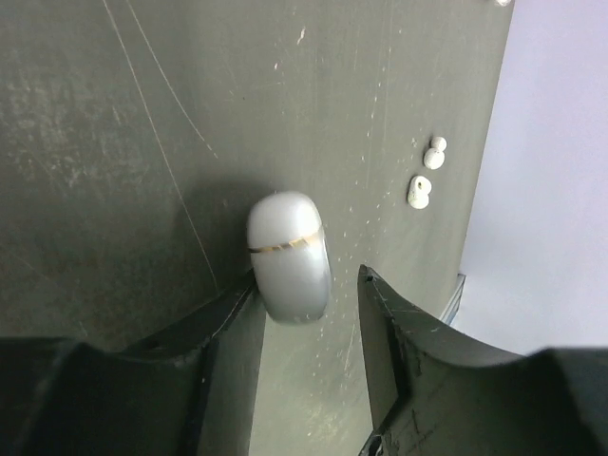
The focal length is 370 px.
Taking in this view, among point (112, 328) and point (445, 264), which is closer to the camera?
point (112, 328)

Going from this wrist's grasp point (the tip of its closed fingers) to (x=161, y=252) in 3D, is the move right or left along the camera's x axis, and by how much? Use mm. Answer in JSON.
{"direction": "left", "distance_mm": 46}

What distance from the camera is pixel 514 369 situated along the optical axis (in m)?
0.040

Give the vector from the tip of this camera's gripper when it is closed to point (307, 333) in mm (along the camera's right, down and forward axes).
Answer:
(-2, 41, 61)

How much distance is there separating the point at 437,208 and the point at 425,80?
16.3 cm

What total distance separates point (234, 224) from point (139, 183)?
0.042m

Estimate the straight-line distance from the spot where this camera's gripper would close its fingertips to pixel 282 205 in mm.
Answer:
38

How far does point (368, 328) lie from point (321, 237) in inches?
1.36

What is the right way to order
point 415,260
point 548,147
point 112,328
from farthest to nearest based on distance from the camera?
point 548,147 > point 415,260 > point 112,328

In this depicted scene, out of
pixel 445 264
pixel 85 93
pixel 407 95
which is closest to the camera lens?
pixel 85 93

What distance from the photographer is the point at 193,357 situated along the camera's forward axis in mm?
65

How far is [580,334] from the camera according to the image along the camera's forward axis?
625 mm

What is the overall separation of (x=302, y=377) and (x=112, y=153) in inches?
6.82

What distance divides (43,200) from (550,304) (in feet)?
2.438

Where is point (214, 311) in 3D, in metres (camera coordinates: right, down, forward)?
(-0.025, 0.022, 0.098)

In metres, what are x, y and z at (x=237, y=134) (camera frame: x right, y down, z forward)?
(-0.025, -0.032, 0.127)

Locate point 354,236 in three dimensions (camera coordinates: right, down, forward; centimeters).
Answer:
(2.9, 0.5, 23.2)

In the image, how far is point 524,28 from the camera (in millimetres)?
525

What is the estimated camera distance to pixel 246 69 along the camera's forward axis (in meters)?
0.123

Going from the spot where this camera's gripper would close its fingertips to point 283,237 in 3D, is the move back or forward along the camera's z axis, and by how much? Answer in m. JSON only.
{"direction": "back", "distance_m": 0.029}

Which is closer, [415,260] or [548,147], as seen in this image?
[415,260]

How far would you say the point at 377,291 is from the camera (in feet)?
0.375

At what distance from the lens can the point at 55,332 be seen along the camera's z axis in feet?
0.301

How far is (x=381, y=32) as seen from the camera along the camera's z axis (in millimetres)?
195

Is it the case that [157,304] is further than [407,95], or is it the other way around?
[407,95]

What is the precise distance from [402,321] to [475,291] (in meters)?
0.689

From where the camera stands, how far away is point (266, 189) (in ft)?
0.485
